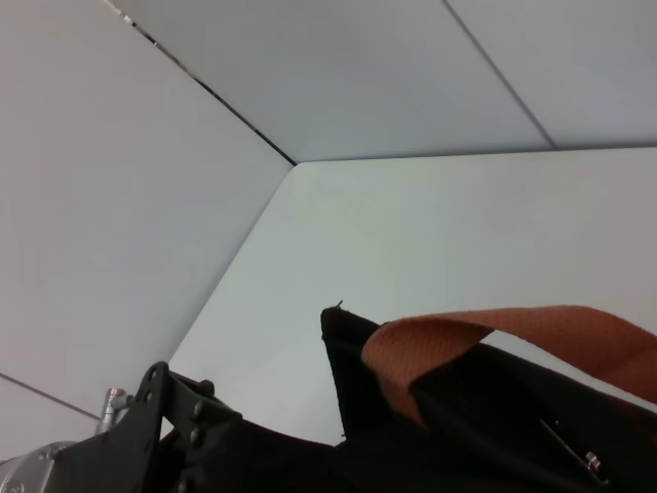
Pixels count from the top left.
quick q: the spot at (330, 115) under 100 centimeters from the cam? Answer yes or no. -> Yes
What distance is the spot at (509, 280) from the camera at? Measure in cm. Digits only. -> 46.8
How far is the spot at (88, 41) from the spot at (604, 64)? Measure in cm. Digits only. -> 53.9
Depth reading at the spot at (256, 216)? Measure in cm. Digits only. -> 83.7
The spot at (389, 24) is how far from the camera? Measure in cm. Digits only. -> 47.7
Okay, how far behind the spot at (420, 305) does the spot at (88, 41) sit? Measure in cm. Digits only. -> 17.0
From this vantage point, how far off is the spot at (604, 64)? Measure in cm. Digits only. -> 40.3
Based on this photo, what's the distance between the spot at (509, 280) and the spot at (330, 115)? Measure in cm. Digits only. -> 29.4
